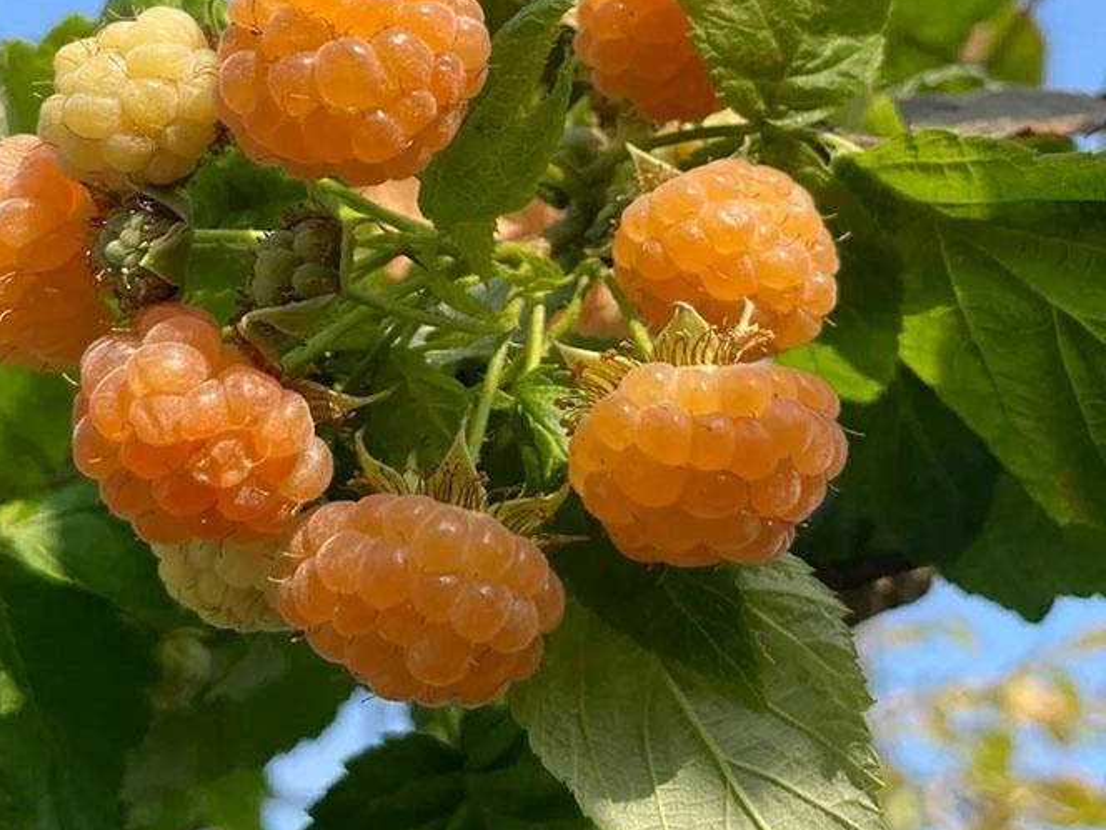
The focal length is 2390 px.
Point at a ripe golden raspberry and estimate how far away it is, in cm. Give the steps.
Position in the image: (707, 460)
Edge pixels: (570, 480), (843, 437)
Size in pixels = √((843 - 570)² + (480 - 437)²) = 276 px
Actual size ≈ 2.0 cm
Distance from the camera = focal length × actual size / size in pixels = 2390 × 2.0 / 276 = 17.3 cm
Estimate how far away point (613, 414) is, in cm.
17.3
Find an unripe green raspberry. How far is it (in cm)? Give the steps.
Position in the image: (134, 102)
Edge pixels: (65, 170), (202, 30)
Size in pixels = √((202 - 65)² + (170 - 30)²) = 196 px
Actual size ≈ 1.5 cm
Distance from the camera = focal length × actual size / size in pixels = 2390 × 1.5 / 196 = 18.3 cm
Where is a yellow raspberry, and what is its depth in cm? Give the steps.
Position in the image: (348, 60)
Edge pixels: (219, 87), (485, 30)
Size in pixels = √((485 - 219)² + (87 - 30)²) = 272 px
Actual size ≈ 2.0 cm
Distance from the camera = focal length × actual size / size in pixels = 2390 × 2.0 / 272 = 17.6 cm
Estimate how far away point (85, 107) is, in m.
0.178
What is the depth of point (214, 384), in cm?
17.2
